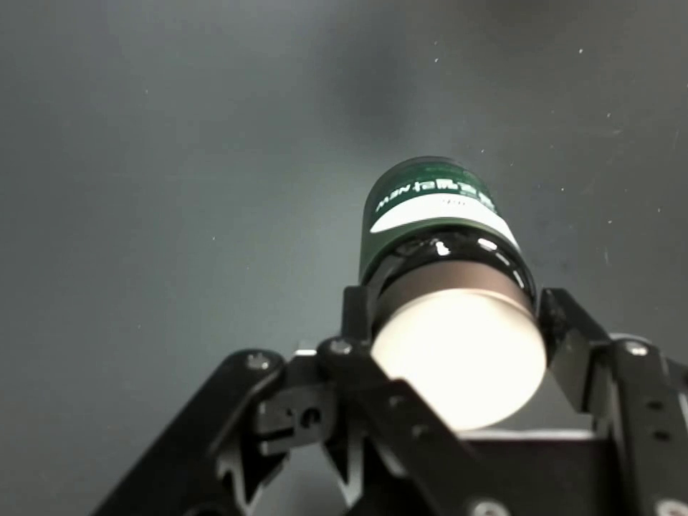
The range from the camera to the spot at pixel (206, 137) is 17.4 inches.
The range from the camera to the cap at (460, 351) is 6.1 inches.
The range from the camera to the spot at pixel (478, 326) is 6.0 inches.
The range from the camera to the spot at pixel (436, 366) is 6.2 inches.
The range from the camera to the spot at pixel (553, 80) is 17.2 inches.
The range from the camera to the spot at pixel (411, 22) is 16.6 inches.
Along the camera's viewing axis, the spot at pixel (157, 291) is 18.9 inches out.
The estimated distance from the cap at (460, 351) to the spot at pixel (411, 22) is 13.5 inches.
